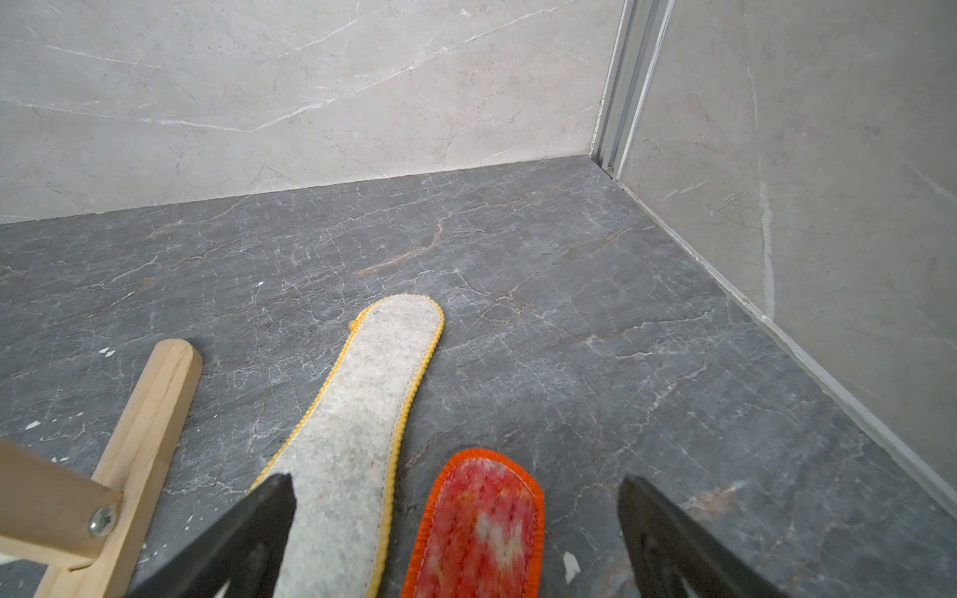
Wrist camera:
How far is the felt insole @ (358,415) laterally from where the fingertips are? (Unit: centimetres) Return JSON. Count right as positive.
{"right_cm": -6.0}

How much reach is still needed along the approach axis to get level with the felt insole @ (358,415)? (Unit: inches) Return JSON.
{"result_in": 3.1}

